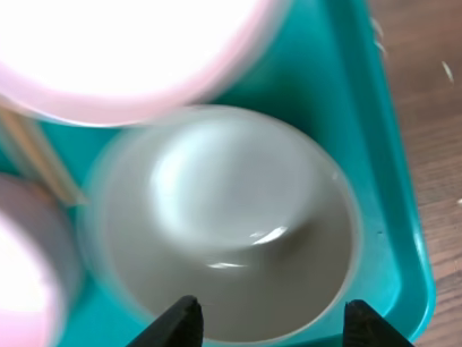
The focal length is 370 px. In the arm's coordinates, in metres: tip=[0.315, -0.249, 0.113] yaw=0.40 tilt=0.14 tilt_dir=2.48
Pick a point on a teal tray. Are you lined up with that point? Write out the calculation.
Teal tray: pixel (314, 83)
Where the gripper would land: (286, 187)
Error right in the image ≈ 0.012 m
Error up in the image ≈ 0.051 m
Image right, in the arm's axes = (cos(yaw), sin(yaw)) = (cos(0.40), sin(0.40)) = (0.921, 0.389)
Image up, in the arm's axes = (-sin(yaw), cos(yaw)) = (-0.389, 0.921)
Move = error right × image right + error up × image up = 0.012 × (0.921, 0.389) + 0.051 × (-0.389, 0.921) = (-0.009, 0.052) m
Goal = tip + move = (0.315, -0.249) + (-0.009, 0.052) = (0.306, -0.197) m
Length of the move = √((-0.009)² + 0.052²) = 0.053 m
Lined up (within 0.02 m)? 0.053 ≥ 0.02, so no
